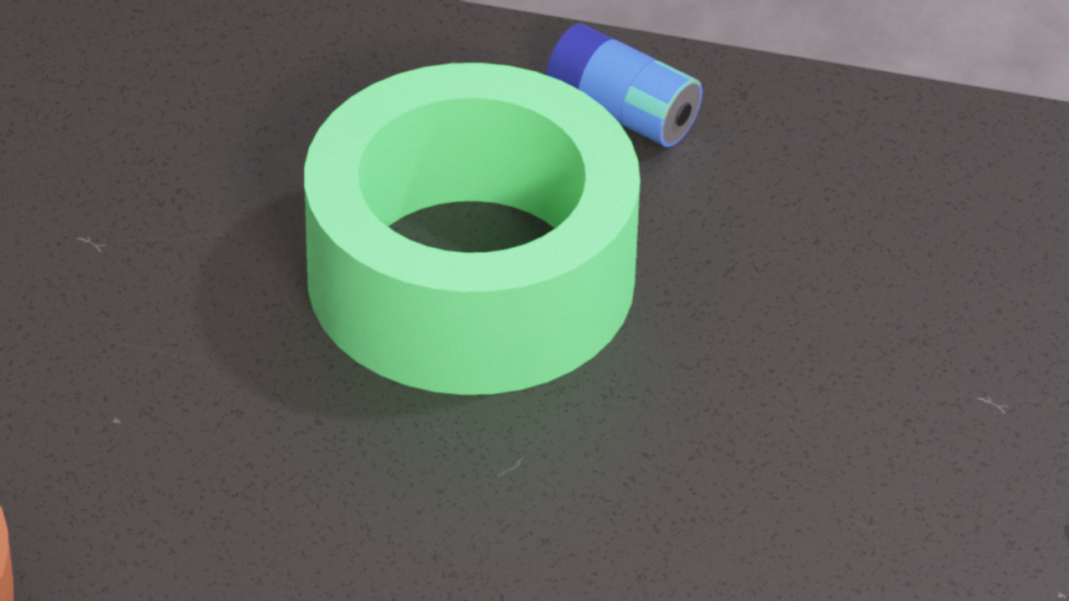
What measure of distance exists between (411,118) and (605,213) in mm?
82

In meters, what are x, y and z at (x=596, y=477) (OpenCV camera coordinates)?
(0.020, 0.057, 1.300)

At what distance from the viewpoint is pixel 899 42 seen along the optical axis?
2484 mm

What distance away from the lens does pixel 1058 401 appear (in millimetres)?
1328

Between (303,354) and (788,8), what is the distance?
3.967 feet

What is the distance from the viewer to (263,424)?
1313 mm

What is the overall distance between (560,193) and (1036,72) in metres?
1.144

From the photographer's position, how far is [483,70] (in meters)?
1.368

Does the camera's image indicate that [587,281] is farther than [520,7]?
No

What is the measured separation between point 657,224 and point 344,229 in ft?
0.422

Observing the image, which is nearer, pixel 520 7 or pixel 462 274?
pixel 462 274

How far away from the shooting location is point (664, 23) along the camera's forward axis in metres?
2.493

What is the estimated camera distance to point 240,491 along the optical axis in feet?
4.239

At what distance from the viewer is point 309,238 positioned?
1333 millimetres

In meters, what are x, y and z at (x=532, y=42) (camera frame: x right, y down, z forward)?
(-0.001, -0.094, 1.451)

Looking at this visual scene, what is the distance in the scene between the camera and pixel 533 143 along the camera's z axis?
136.4 centimetres

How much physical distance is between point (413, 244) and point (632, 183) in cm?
7.9

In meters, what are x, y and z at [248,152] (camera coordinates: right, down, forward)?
(-0.101, -0.052, 1.407)

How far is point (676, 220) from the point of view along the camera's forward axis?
1.386 meters

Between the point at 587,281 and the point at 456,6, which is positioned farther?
the point at 456,6

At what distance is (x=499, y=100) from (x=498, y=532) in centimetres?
16.1

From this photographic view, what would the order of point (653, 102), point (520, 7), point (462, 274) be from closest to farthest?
point (462, 274) < point (653, 102) < point (520, 7)

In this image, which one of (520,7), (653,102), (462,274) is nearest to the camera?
(462,274)
